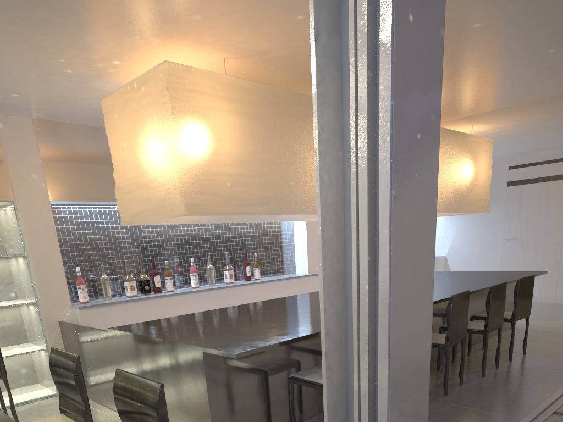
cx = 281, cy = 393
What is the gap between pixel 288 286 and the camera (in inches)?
122

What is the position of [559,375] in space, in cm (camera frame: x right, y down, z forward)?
(126, -8, 205)

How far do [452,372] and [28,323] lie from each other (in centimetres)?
201

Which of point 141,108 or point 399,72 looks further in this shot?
point 141,108

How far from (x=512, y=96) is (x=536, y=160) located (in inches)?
79.2

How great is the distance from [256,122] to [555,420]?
1.46 m

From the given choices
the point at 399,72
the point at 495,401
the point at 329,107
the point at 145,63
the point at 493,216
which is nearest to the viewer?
the point at 399,72

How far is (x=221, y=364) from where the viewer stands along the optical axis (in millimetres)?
1399

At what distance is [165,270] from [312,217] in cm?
91

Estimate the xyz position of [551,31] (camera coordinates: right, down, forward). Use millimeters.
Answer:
(852, -1139, 1426)

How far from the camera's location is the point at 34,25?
1178mm

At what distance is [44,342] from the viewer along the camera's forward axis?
2.15m

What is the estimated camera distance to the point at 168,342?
1472 mm

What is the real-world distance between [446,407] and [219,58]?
1.45m

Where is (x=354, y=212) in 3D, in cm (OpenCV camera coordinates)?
(12, -31, 77)

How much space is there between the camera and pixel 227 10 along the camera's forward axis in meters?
1.17

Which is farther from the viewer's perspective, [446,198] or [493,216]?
[493,216]

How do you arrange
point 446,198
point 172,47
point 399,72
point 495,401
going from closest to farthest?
point 399,72, point 172,47, point 495,401, point 446,198

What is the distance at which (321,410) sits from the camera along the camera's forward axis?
179cm

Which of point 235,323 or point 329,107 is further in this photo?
point 235,323

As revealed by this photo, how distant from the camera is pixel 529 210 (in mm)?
3883

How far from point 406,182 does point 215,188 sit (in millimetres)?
921

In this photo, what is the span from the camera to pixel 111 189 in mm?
2239
